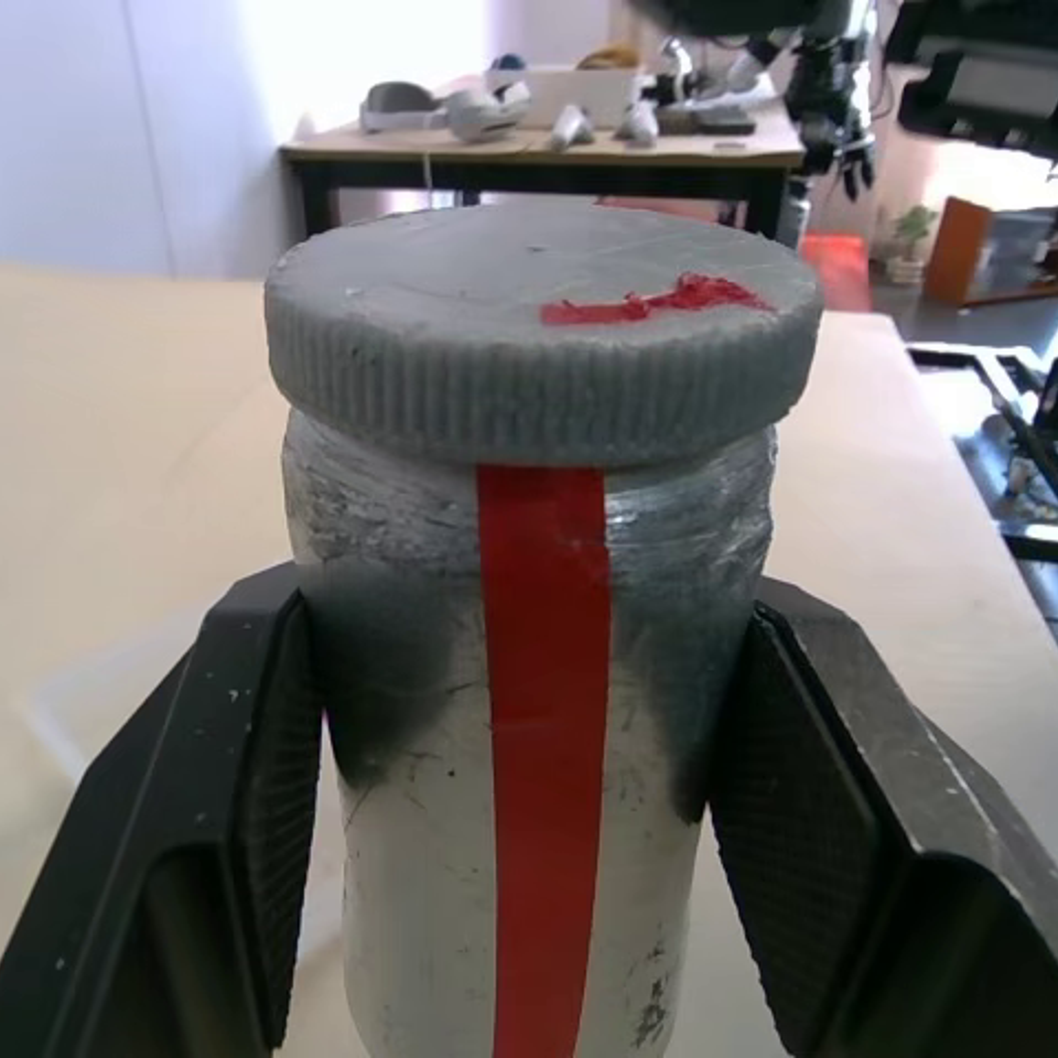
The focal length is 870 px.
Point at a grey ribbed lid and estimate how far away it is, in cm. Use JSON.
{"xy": [413, 342], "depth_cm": 6.0}
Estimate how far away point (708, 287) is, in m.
0.069
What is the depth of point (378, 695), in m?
0.077
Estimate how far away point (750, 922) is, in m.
0.078
